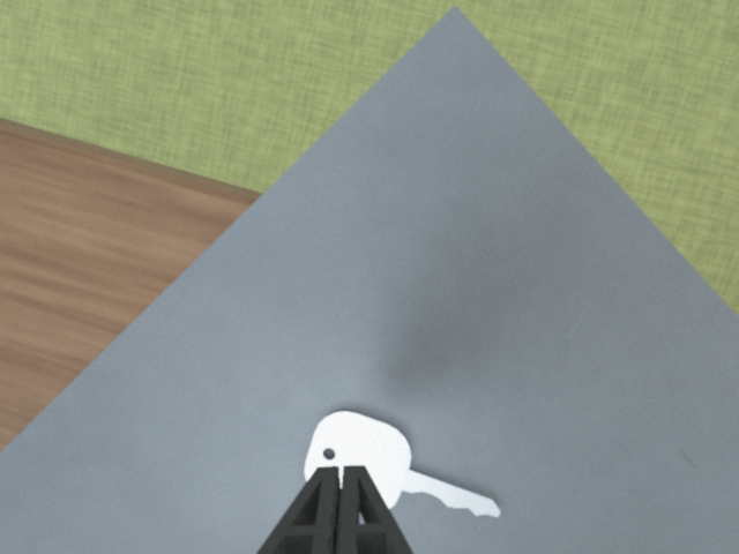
Along the direction of approach, how far does the key seen at (386, 459) lie ahead of the tips, in cm? Return JSON. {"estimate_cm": 2.7}
Along the direction of approach, how far does the spot at (168, 518) lie ahead of the tips, in cm? Return JSON. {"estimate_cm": 3.8}
Along the direction of approach, how far does the spot at (546, 377) lie ahead of the tips, in cm? Return JSON. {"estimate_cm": 2.7}
Along the direction of approach, how far does the spot at (413, 361) lie ahead of the tips, in cm? Return JSON. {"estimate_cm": 3.3}
Is the gripper's aim off the spot at (413, 361) by no more than 5 cm? Return JSON. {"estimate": true}
Move the end effector until it points at the spot at (546, 377) — how far in each direction, sideways and vertical, in cm? Return JSON. Count right and up as positive. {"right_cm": 5.3, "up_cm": 1.5}
The gripper should point straight at the spot at (168, 518). How far must it move in each in-plane direction, in cm? Return JSON. Use signs: + is right and up. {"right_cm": -5.4, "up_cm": -3.5}
